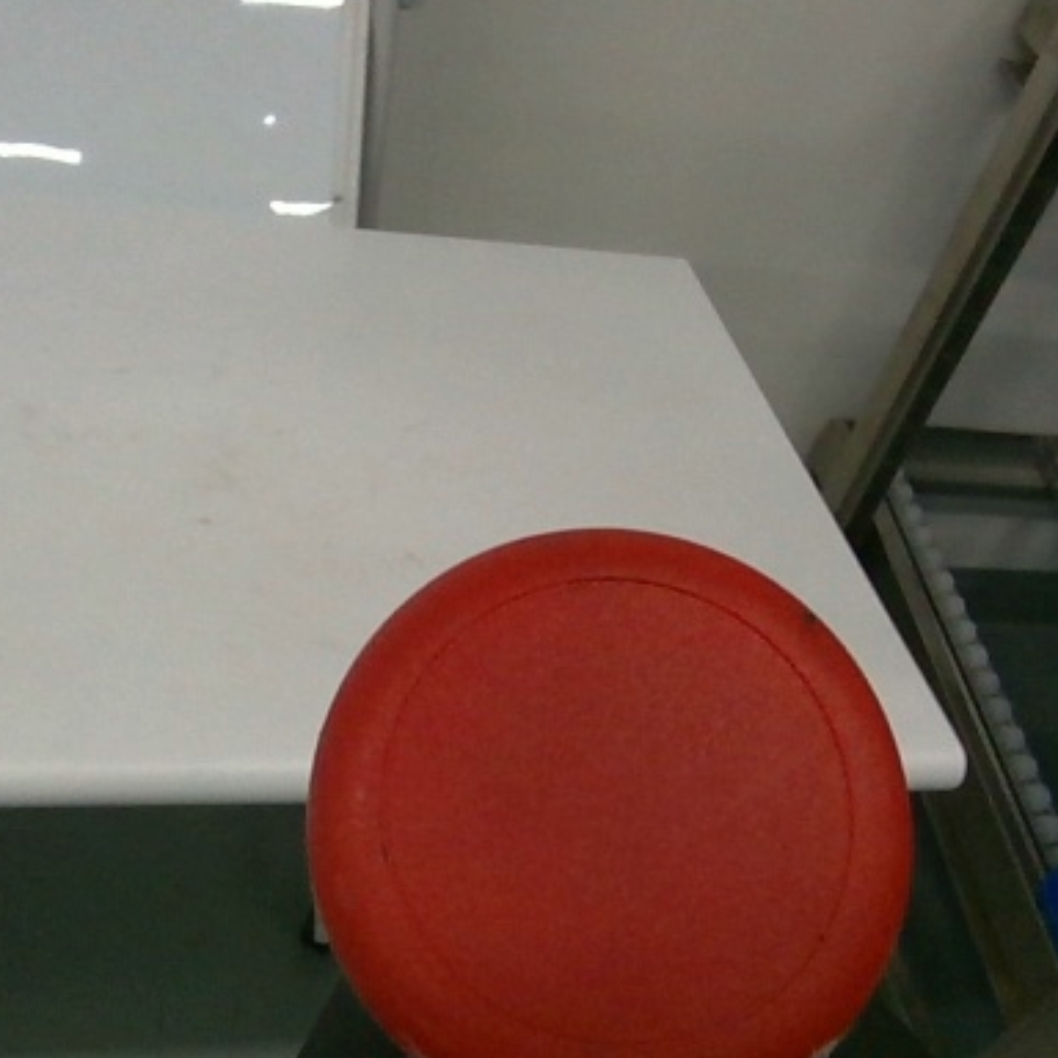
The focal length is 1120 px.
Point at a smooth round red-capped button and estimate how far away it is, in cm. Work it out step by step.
Location: (610, 855)
Edges: (309, 830), (910, 830)
Span in pixels = 910 − 309 = 601 px
True span ≈ 3.7 cm
Depth = focal length × true span / span in pixels = 1120 × 3.7 / 601 = 6.9 cm
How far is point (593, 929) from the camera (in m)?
0.064
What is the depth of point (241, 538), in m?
0.559
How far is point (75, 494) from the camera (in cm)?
55.8
